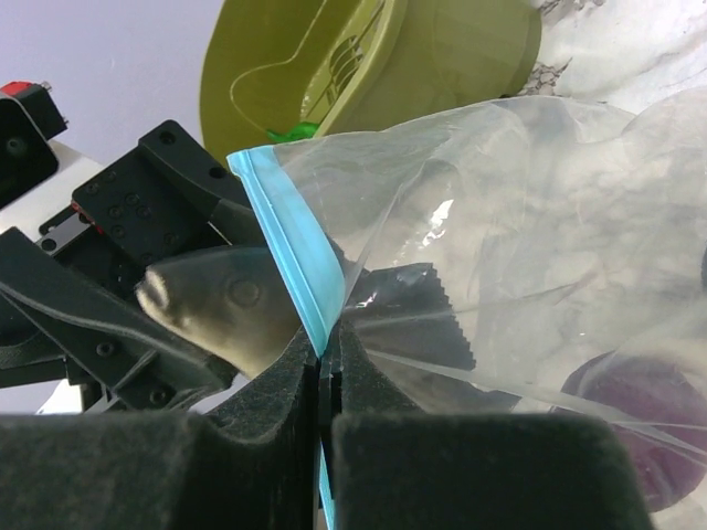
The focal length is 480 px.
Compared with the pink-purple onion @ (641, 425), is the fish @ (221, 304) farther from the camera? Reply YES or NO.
NO

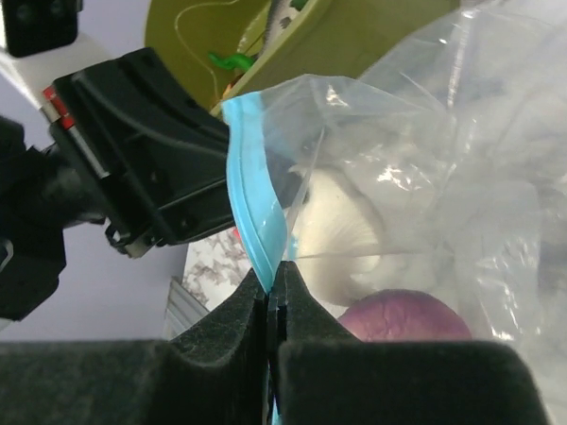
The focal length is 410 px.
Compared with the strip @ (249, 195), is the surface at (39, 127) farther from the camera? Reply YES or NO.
YES

